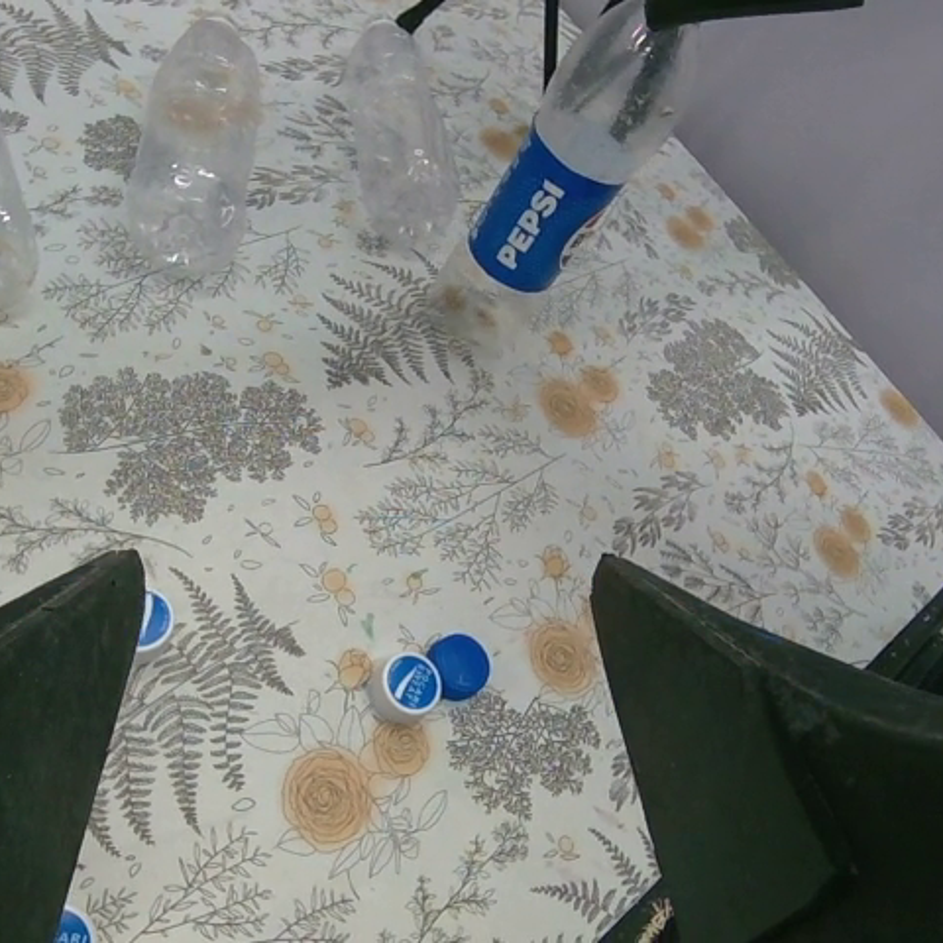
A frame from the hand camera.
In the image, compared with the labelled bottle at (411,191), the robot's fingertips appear lower.
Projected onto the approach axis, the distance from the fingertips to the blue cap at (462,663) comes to 85 millimetres.
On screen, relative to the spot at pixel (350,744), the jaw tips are higher.
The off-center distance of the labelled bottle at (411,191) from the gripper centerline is 24 millimetres to the right.
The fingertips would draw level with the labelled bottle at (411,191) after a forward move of 407 millimetres.
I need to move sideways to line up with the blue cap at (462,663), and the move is 42 millimetres to the right.
